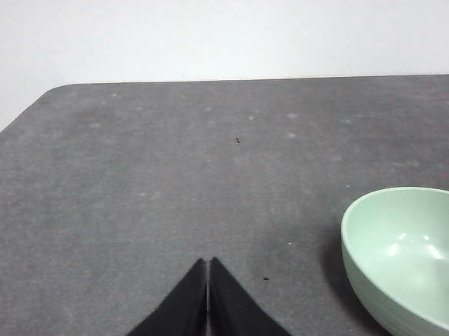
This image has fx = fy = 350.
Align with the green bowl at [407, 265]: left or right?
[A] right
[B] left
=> A
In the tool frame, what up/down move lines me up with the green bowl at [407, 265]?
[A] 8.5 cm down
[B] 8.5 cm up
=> A
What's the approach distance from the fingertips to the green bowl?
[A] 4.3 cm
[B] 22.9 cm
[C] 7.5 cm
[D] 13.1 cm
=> D
